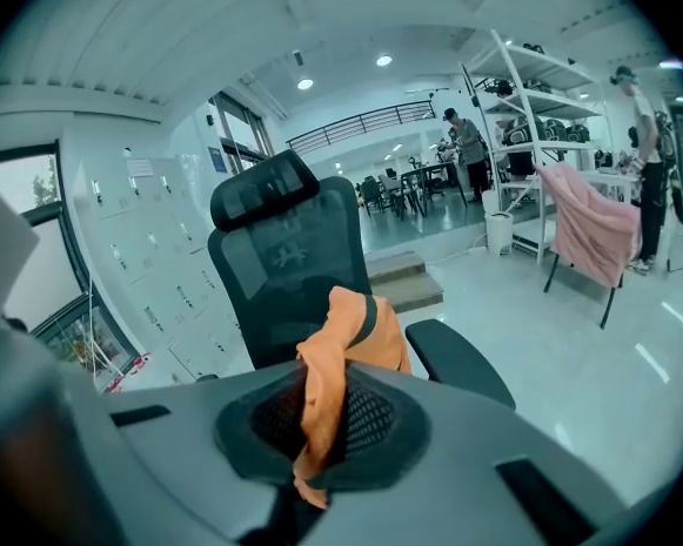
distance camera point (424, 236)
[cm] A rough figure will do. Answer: 177 cm.
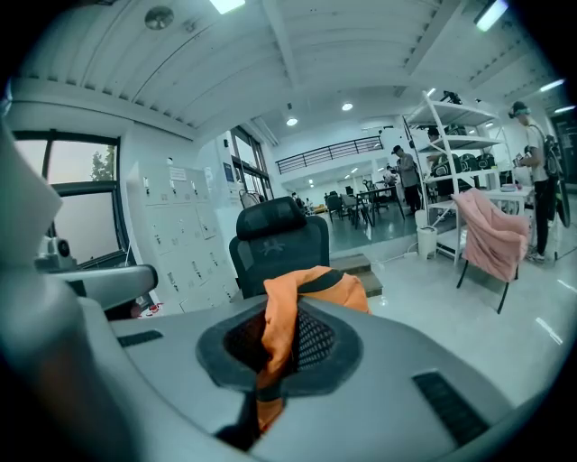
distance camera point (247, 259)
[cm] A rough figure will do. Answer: 67 cm.
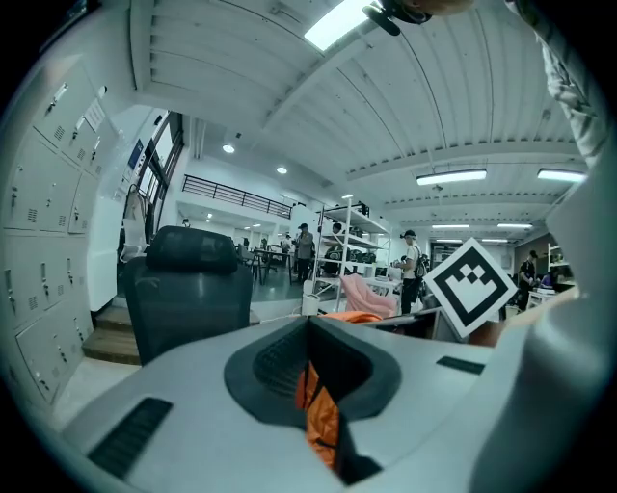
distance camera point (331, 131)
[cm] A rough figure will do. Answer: 181 cm.
